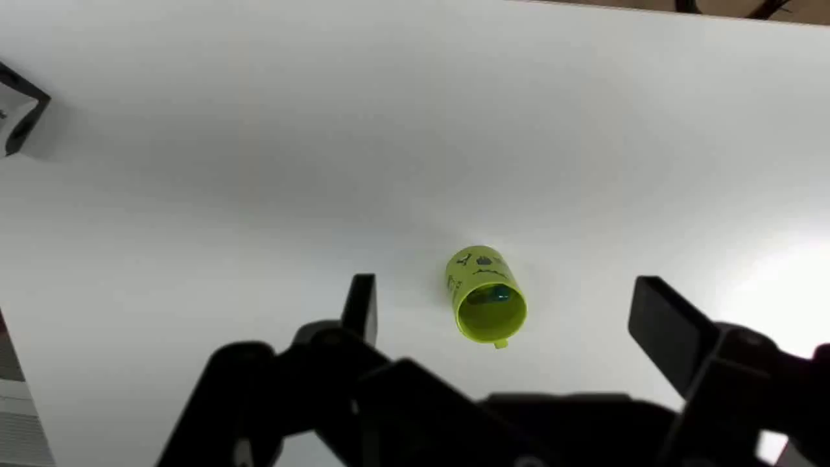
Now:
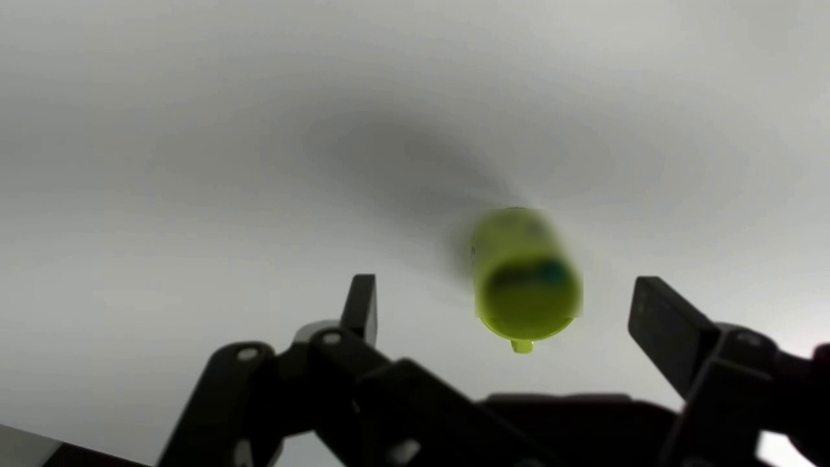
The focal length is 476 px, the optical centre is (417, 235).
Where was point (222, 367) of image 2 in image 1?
on the gripper
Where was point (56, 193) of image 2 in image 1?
[139, 333]
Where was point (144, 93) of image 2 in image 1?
[187, 248]
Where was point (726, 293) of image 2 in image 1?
[635, 260]
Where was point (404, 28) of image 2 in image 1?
[354, 157]
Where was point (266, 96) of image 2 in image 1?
[272, 226]
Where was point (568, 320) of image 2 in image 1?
[522, 319]
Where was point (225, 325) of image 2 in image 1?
hidden
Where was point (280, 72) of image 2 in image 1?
[278, 208]
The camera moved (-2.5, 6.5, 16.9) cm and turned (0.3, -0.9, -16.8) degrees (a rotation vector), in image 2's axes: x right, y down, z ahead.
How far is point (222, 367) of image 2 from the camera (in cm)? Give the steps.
Same point in image 1: it moves with the camera, so can't triangulate
Depth by eye ≈ 10.4 cm
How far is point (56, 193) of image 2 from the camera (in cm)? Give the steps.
Same point in image 1: (139, 333)
Lens distortion: small
With the camera's turn undone = (139, 333) rotated by (-0.3, 0.9, 16.8) degrees = (132, 252)
Disparity in x = 132 − 56 = 76 px
Pixels from centre = 132 − 417 = -285 px
Depth = (focal length × move right − pixels from centre × move ahead) / disparity = (476 × (-2.5) − (-285) × 16.9) / 76 = (-1190 − (-4816.5)) / 76 = 3626.5 / 76 = 47.7 cm
